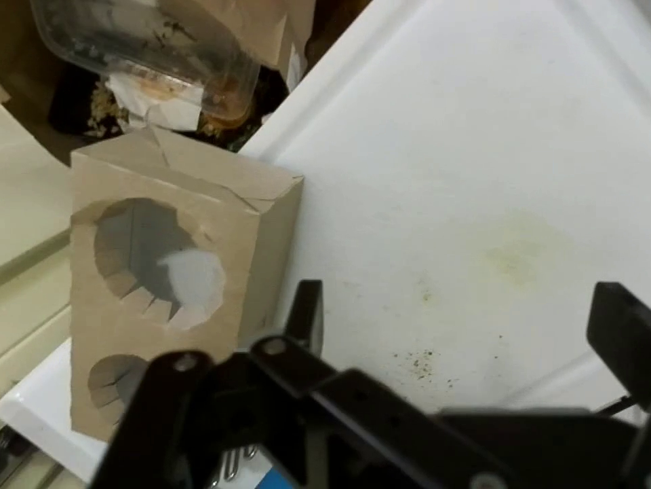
**Question:** what is distance of the point at (314,75) to the camera
I need it in cm.
**Answer:** Approx. 29.9 centimeters

**Question:** Measure the straight-line distance from the point at (147,123) to the point at (460,110). I need it in cm.
**Answer:** Approx. 36.9 centimeters

**Question:** depth check: the point at (147,123) vs the point at (178,241), which is farther
**Answer:** The point at (147,123)

**Question:** From the point at (584,103), how far is the point at (178,241), in cm?
**Answer:** Approx. 27.5 centimeters

**Question:** Which of the two, the point at (460,110) or the point at (342,422), is further from the camera?
**Answer:** The point at (460,110)

**Question:** Quick check: how far is the point at (314,75) from the point at (556,96), in cm?
**Answer:** Approx. 14.0 centimeters

**Question:** Camera-to-point at (584,103) range, in cm?
**Answer:** Approx. 26.7 centimeters

**Question:** Compute the depth of the point at (556,96) in camera coordinates. I need it in cm.
**Answer:** Approx. 26.9 centimeters

